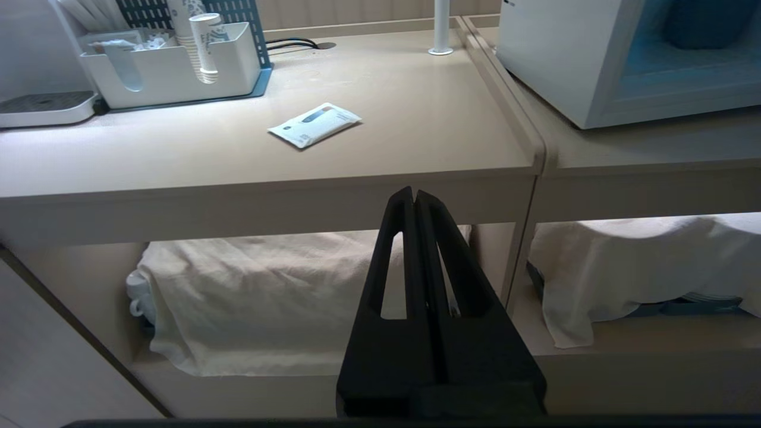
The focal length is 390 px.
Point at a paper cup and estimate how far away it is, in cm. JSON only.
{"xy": [210, 31], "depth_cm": 68.3}
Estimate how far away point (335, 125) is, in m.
0.62
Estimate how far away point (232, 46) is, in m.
0.69
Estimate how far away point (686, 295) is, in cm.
85.9
